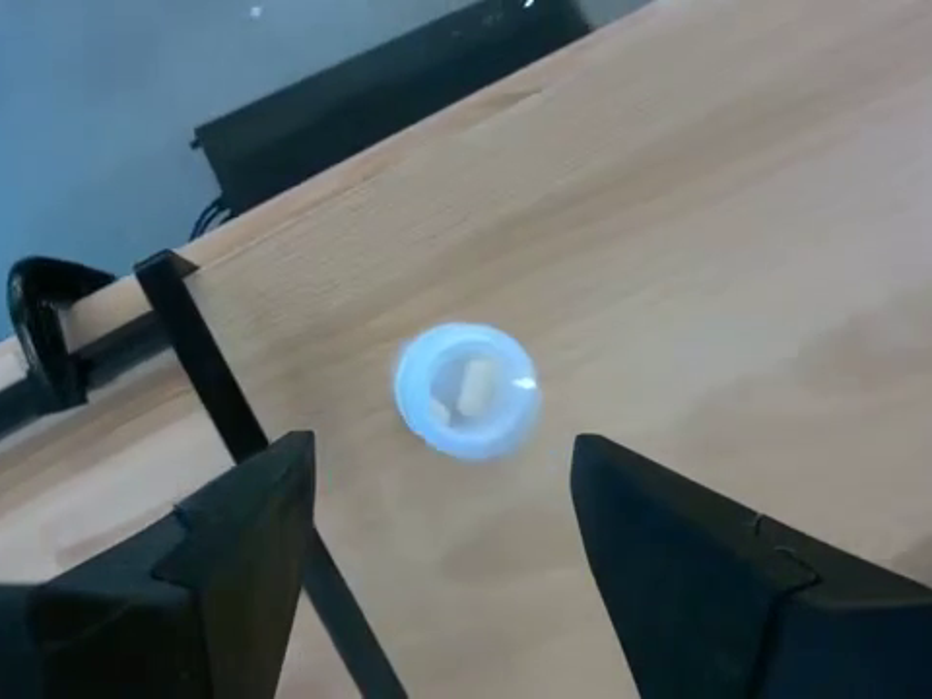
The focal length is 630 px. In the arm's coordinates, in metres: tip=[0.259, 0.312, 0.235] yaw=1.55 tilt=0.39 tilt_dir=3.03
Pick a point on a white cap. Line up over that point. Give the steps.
White cap: pixel (465, 375)
Where the gripper would land: (419, 425)
Gap right in the image ≈ 0.015 m
Gap up in the image ≈ 0.016 m
Image right, in the arm's axes = (cos(yaw), sin(yaw)) = (cos(1.55), sin(1.55)) = (0.021, 1.000)
Image up, in the arm's axes = (-sin(yaw), cos(yaw)) = (-1.000, 0.021)
Move = gap right · image right + gap up · image up = 0.015 · (0.021, 1.000) + 0.016 · (-1.000, 0.021) = (-0.016, 0.015) m
New position = tip + move = (0.259, 0.312) + (-0.016, 0.015) = (0.243, 0.327) m
Distance to move = √((-0.016)² + 0.015²) = 0.022 m
Lined up already (within 0.02 m)? 0.022 ≥ 0.02, so no
